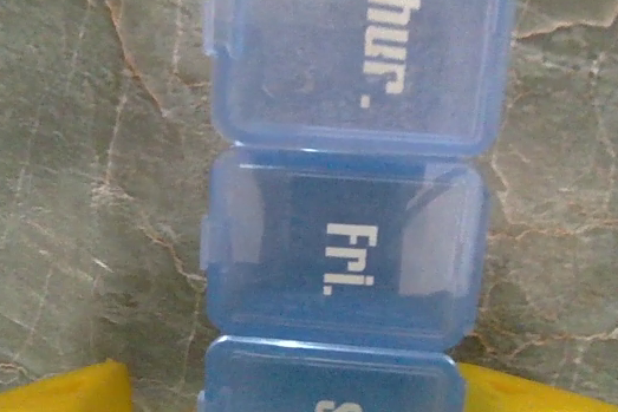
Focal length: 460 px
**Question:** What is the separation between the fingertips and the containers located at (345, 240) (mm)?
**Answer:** Around 45 mm.

